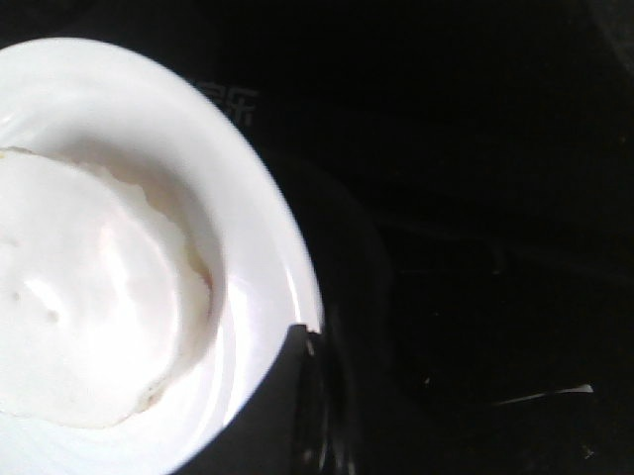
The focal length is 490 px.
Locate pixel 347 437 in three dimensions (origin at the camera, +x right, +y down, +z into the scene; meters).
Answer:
(0.005, 0.030, 0.069)

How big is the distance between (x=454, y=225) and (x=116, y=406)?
0.421 feet

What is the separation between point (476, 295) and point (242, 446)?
0.13 m

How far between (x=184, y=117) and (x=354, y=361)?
0.276 feet

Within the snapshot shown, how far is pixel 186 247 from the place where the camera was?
0.14 m

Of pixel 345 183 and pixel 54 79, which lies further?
pixel 345 183

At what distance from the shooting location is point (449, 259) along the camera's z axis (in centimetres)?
18.0

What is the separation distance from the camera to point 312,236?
0.20m

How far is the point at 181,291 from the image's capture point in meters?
0.14

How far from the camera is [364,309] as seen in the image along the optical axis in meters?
0.19

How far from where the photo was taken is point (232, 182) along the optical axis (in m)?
0.13

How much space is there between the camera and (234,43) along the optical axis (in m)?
0.21

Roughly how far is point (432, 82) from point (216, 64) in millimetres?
91

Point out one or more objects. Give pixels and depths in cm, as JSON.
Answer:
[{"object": "egg", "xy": [90, 297], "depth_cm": 14.7}]

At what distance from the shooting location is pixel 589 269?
16.8cm

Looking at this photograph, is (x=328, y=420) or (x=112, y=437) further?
(x=112, y=437)

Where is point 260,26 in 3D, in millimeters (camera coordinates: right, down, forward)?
(-22, -83, 204)

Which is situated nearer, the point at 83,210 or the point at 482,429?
the point at 83,210
